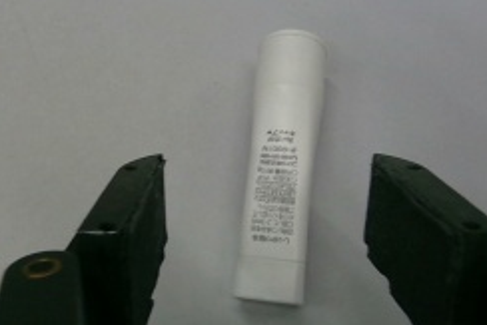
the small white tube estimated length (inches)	3.4
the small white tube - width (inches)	0.8
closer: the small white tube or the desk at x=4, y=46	small white tube
